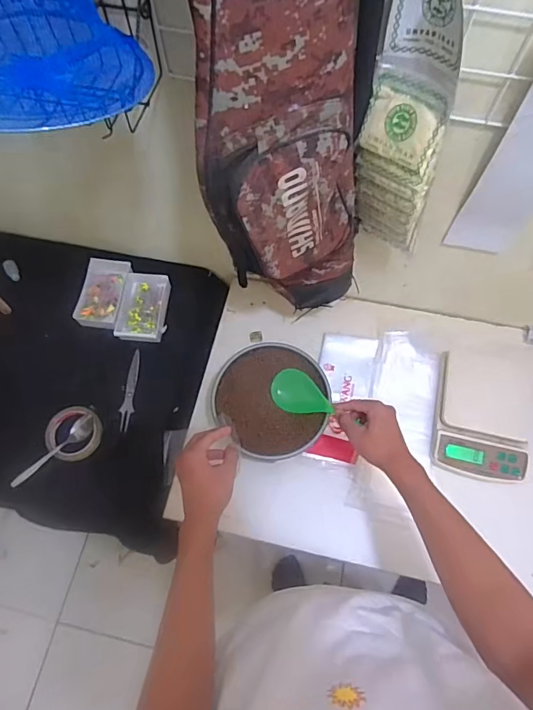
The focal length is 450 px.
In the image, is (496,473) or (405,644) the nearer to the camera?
(405,644)

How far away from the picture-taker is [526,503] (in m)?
0.82

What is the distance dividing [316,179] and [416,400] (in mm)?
480

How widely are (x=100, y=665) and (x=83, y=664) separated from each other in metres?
0.05

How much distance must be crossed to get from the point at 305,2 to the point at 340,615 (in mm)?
580

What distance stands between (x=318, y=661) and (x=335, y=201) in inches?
19.80

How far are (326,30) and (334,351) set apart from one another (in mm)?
566

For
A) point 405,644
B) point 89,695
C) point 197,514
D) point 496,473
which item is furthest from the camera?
point 89,695

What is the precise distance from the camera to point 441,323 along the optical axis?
0.92 m

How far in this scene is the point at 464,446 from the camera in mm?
780

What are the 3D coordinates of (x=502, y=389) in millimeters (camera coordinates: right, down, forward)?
(462, 67, 885)

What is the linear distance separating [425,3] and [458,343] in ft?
2.02

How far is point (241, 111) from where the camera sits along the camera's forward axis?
44.4cm

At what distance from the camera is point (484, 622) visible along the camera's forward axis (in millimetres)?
444

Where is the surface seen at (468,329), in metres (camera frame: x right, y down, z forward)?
(0.406, -0.050, 0.906)

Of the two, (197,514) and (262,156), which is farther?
(197,514)

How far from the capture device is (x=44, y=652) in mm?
1282

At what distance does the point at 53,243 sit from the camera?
0.99 metres

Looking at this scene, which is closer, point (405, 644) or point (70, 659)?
point (405, 644)

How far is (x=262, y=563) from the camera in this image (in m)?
1.95

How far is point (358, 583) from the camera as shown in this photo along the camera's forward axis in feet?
4.31

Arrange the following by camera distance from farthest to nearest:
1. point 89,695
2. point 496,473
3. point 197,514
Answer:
point 89,695
point 496,473
point 197,514

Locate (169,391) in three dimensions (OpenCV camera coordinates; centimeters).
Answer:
(-18.7, 7.1, 87.2)
